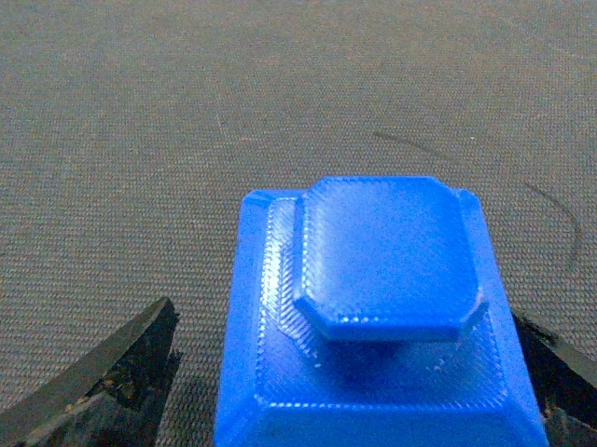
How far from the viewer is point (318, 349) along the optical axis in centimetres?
6.2

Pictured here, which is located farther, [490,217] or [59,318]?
[490,217]

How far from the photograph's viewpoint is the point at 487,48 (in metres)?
0.217

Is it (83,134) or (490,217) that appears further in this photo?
(83,134)

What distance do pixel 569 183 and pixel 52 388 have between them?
18.3 centimetres

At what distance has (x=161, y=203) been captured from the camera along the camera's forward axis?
151 mm

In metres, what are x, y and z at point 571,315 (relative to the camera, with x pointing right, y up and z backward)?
(0.086, -0.027, -0.122)

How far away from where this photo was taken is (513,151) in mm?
166

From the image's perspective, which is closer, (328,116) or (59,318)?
(59,318)

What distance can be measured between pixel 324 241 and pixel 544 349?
0.184 ft

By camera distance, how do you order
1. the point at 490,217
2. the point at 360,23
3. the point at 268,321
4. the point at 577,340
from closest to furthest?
the point at 268,321
the point at 577,340
the point at 490,217
the point at 360,23

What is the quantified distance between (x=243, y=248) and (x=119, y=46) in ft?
0.683

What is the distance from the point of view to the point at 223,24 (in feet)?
0.777

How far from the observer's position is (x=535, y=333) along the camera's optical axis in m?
0.083

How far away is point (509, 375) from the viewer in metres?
0.063

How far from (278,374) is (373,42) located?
0.709ft

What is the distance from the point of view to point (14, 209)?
0.150 metres

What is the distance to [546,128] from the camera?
0.576 ft

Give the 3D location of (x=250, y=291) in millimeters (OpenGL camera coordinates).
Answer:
(-11, -11, -71)

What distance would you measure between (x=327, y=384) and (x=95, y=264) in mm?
110

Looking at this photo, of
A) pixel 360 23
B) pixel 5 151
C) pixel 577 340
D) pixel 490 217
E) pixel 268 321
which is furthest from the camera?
pixel 360 23

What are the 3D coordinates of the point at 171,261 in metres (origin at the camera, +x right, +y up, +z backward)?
(-0.049, -0.010, -0.135)

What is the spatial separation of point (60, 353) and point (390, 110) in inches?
6.55
